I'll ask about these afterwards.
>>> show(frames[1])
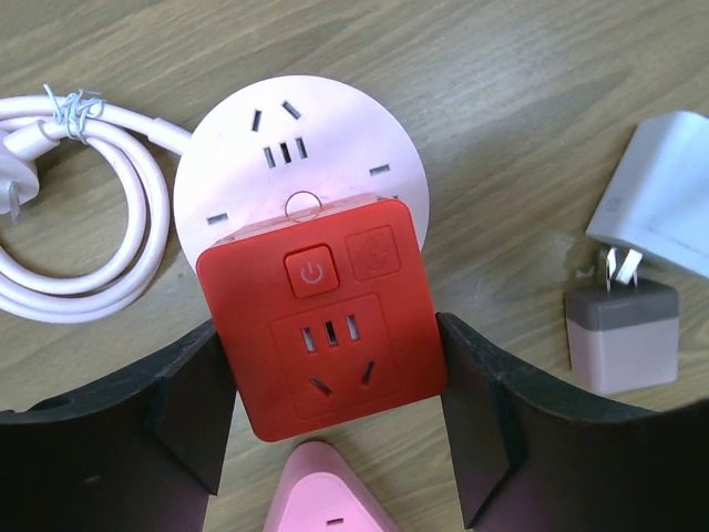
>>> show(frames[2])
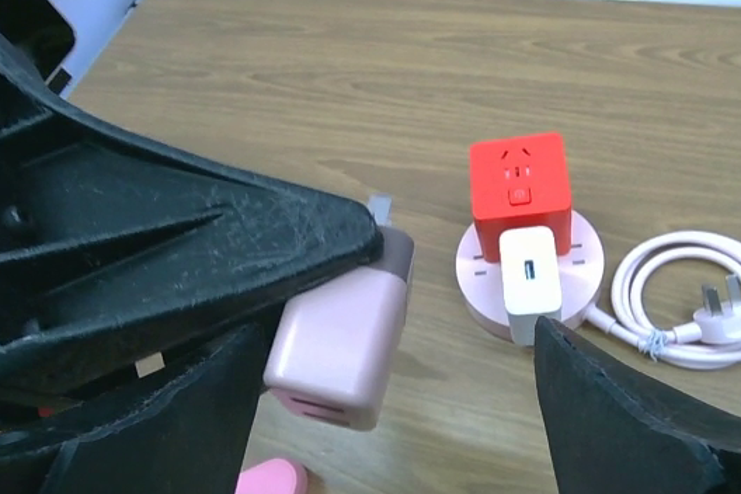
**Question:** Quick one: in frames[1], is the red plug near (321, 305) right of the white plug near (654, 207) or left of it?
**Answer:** left

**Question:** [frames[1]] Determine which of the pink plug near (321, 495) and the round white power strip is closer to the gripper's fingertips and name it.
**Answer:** the round white power strip

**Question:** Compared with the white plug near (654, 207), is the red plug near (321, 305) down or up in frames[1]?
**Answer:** down

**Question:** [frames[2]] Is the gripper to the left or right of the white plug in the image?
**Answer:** left

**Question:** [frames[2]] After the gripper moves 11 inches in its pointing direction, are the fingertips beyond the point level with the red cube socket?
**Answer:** yes

